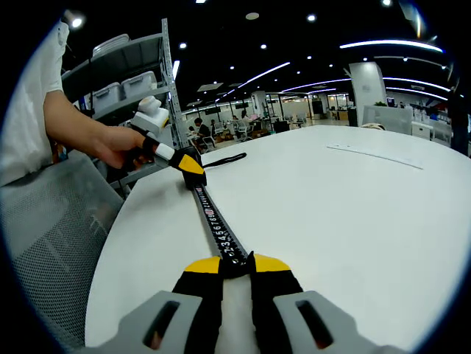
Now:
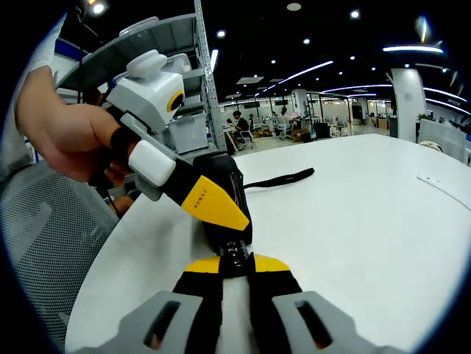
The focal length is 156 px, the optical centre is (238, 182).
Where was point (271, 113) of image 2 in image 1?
[231, 117]
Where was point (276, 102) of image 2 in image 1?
[236, 106]
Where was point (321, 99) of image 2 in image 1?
[280, 98]
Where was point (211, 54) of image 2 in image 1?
[173, 65]
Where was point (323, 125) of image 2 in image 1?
[283, 123]
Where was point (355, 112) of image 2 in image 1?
[315, 107]
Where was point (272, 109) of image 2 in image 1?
[233, 113]
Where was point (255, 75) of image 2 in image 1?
[215, 82]
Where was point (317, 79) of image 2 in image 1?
[276, 80]
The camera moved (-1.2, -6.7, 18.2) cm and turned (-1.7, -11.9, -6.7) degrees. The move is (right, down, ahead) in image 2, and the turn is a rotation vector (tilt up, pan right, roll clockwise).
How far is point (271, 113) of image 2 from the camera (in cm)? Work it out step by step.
Same point in image 1: (231, 117)
Lens distortion: too large to triangulate
Estimated depth ≈ 547.6 cm
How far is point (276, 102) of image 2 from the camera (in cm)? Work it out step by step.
Same point in image 1: (236, 106)
Lens distortion: too large to triangulate
Estimated depth ≈ 543.1 cm
